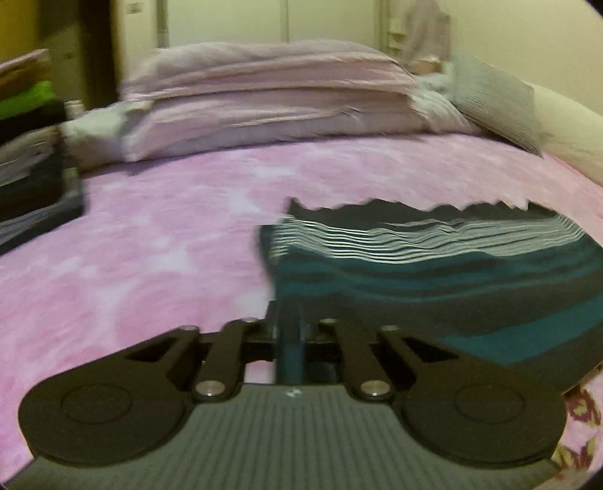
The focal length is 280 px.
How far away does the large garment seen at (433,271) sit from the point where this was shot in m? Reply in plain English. 0.201 m, roughly.
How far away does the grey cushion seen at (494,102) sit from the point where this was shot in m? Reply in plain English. 0.709 m, roughly.
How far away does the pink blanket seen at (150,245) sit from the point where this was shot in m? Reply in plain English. 0.317 m, roughly.
